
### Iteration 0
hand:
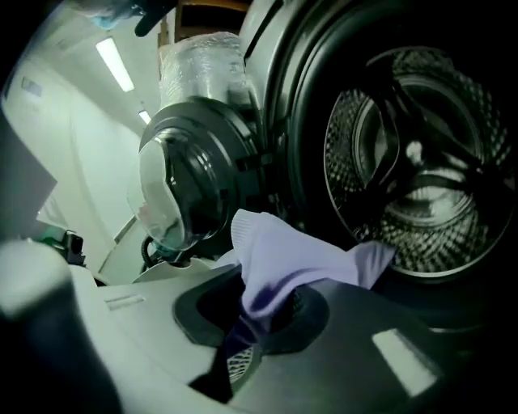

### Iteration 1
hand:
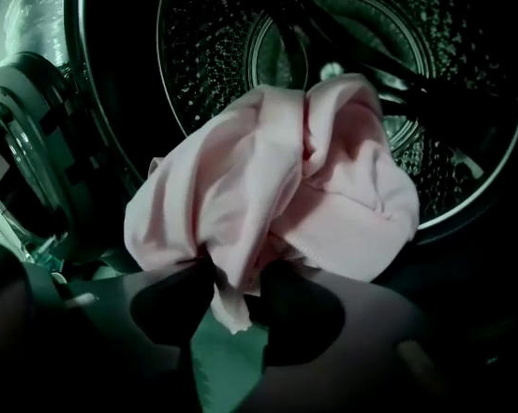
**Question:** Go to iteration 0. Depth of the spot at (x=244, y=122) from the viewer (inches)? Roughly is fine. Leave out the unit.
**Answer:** 8

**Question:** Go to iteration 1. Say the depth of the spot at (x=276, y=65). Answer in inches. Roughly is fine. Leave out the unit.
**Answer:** 12

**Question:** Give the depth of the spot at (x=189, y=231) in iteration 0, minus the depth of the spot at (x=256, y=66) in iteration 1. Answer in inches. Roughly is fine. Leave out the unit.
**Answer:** -4

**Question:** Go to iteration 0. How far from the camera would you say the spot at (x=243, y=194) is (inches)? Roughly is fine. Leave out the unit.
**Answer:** 10

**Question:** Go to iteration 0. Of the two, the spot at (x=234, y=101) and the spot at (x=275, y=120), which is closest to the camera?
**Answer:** spot at (x=275, y=120)

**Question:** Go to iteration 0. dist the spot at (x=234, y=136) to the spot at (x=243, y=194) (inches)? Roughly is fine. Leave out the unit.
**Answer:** 5

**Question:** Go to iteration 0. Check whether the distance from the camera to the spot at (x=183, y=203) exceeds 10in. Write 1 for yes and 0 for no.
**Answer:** 0

